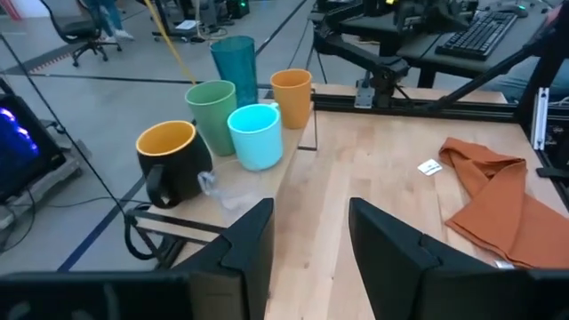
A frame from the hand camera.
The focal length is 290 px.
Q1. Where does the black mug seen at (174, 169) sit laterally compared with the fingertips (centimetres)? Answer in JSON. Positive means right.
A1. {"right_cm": -16.8}

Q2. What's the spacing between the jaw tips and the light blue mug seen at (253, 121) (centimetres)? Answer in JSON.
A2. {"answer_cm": 40.9}

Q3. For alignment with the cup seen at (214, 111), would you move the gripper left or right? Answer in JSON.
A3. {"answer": "left"}

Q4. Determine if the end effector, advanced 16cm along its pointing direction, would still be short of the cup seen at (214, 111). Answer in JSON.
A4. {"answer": true}

